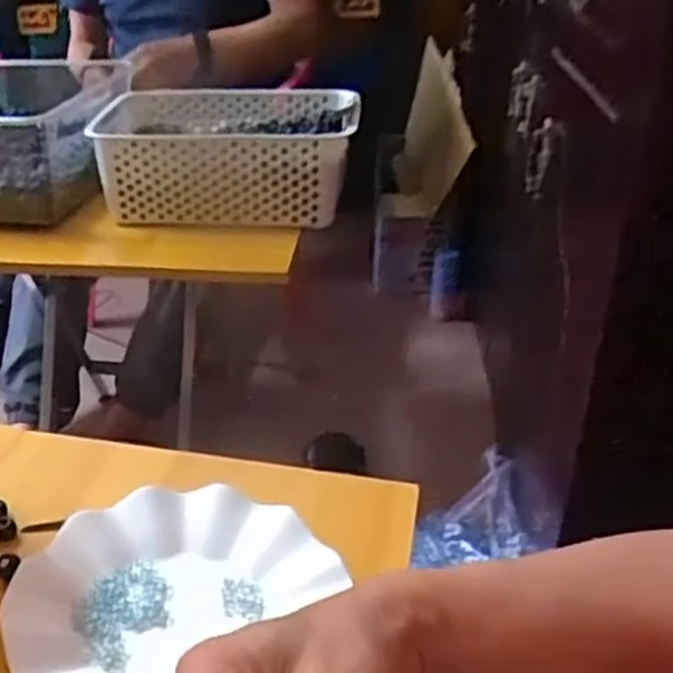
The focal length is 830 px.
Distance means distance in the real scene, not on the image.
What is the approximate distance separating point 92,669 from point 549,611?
22.9 centimetres

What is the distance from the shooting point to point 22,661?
40.0 centimetres

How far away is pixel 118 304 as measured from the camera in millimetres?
1840

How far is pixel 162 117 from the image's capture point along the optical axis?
1.110 metres

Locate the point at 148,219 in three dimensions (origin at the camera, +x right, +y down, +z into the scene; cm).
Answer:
(-22.8, -14.2, 99.2)

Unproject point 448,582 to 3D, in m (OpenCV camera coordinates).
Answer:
(0.048, 0.109, 0.378)

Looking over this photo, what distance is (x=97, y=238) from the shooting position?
0.974m

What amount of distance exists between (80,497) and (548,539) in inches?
24.56

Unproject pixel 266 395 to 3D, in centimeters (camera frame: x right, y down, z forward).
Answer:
(-14.7, 12.2, 170.1)

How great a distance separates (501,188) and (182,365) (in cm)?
79.4

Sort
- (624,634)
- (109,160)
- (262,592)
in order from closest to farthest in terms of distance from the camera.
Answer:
(624,634) → (262,592) → (109,160)

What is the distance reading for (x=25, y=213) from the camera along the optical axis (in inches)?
39.16

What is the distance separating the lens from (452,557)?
1.082 m

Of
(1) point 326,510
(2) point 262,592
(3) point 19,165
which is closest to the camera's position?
(2) point 262,592

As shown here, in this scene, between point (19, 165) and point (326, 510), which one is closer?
point (326, 510)

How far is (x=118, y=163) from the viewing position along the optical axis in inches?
37.59

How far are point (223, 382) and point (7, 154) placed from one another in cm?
70.3

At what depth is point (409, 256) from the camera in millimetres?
1993

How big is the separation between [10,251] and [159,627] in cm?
61.3

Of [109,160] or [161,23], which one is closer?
[109,160]

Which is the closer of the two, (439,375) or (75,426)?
(75,426)

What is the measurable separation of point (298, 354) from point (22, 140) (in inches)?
32.28

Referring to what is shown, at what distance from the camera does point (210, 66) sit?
150.5 cm
